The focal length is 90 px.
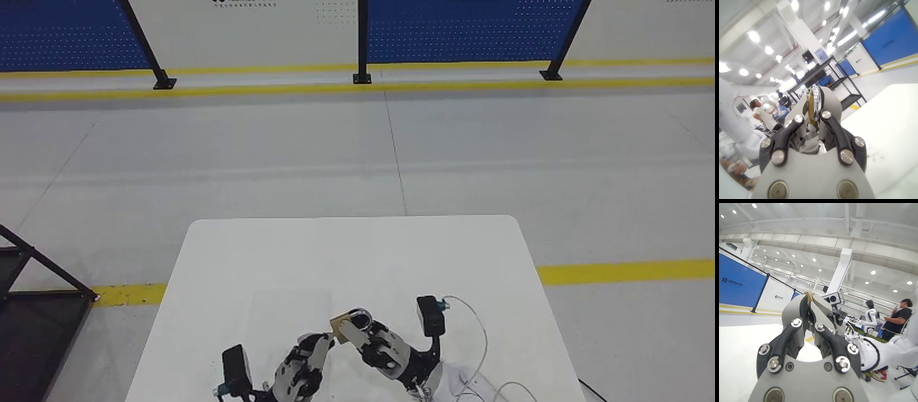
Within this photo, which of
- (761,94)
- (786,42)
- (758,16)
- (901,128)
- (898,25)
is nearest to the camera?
(901,128)

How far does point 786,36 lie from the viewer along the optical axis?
133.78 inches

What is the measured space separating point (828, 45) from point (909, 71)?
15.450ft

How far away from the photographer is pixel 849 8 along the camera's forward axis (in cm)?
335.1

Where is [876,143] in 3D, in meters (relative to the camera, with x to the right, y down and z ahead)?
(0.215, 0.162, 0.338)

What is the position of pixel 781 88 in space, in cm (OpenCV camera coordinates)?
(-240.1, -73.2, 565.2)

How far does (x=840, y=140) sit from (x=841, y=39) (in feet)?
21.363

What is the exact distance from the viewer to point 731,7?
1612mm

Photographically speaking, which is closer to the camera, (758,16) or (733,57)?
(758,16)

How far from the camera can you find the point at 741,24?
6.272 ft

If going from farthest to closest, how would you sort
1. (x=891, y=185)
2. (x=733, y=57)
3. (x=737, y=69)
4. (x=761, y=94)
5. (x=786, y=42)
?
(x=761, y=94), (x=786, y=42), (x=737, y=69), (x=733, y=57), (x=891, y=185)

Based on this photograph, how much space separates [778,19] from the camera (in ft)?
8.503

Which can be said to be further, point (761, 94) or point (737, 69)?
point (761, 94)

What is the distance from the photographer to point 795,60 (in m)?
5.128

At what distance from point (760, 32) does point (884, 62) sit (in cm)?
382.3

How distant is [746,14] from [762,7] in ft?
1.425

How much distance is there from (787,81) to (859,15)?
17.213 ft

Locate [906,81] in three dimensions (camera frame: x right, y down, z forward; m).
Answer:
(1.532, -0.312, 1.512)

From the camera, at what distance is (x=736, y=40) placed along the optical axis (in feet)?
7.289

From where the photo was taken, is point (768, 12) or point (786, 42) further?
point (786, 42)

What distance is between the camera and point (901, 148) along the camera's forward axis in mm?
265

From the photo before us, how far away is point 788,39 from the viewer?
11.852ft

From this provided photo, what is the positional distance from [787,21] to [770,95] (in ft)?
13.976
